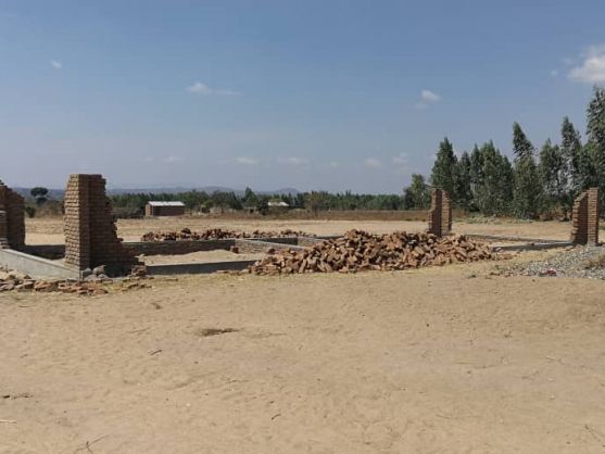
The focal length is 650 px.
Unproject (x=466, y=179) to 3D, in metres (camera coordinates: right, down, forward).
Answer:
(13.13, -3.78, 51.11)

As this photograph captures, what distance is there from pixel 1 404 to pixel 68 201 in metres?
7.81

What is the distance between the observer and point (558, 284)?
32.0ft

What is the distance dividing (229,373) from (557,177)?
38.4m

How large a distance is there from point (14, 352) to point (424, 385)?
4.17 meters

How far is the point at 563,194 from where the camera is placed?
131 feet

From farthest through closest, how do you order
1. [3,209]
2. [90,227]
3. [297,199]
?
[297,199] → [3,209] → [90,227]

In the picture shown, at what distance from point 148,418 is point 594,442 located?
3277 millimetres

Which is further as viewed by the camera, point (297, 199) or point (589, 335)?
point (297, 199)

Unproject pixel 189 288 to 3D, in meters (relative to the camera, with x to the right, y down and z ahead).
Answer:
(-1.87, 1.02, 10.79)

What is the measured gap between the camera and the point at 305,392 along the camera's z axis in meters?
5.58

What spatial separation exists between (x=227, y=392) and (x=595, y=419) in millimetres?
3008

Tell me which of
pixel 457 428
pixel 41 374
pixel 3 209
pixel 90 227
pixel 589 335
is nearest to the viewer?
pixel 457 428

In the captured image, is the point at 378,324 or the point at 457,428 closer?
the point at 457,428

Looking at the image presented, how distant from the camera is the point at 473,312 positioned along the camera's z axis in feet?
28.7

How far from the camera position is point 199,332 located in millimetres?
7696

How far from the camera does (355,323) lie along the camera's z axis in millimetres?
8322

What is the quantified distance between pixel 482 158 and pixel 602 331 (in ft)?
137

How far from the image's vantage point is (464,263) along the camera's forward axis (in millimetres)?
14140

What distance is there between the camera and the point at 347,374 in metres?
6.15

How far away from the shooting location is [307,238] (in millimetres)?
19949

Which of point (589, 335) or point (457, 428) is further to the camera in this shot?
point (589, 335)

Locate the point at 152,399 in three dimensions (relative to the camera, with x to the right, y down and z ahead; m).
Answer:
(-1.23, 1.42, 5.36)
